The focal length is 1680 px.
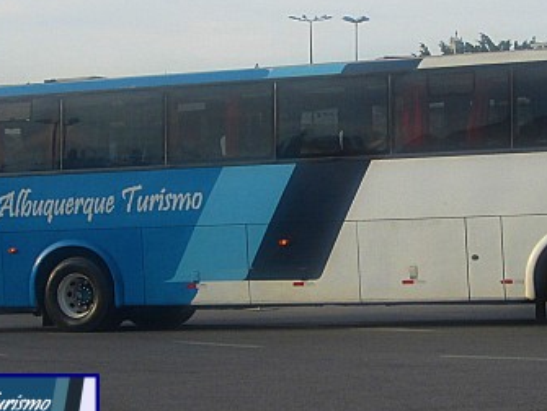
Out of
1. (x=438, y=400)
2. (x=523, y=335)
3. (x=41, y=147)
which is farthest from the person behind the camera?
(x=41, y=147)

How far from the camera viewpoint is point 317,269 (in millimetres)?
21477

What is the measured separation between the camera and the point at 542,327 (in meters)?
20.5

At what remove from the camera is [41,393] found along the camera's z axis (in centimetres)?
708

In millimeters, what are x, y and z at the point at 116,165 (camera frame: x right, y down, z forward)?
(-2092, -537, 22653)

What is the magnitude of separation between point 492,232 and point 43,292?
641 centimetres

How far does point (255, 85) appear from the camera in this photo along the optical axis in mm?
21871

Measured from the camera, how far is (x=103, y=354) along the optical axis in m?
18.3

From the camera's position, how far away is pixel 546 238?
2026cm

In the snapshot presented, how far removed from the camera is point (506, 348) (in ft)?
56.7

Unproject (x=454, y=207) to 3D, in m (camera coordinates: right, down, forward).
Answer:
(2.24, 0.03, 20.73)

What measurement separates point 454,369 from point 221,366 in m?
2.51

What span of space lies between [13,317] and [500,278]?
35.2 ft

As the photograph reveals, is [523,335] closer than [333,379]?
No

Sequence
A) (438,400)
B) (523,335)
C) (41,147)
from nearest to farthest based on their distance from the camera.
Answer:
1. (438,400)
2. (523,335)
3. (41,147)

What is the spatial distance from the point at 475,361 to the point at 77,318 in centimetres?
839

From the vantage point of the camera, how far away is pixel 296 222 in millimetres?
21599

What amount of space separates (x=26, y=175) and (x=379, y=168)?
5090 millimetres

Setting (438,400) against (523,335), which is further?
(523,335)

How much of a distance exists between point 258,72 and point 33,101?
3.32 metres

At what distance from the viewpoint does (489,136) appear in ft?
67.6

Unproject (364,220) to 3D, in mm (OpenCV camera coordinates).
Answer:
(1152, 196, 21204)
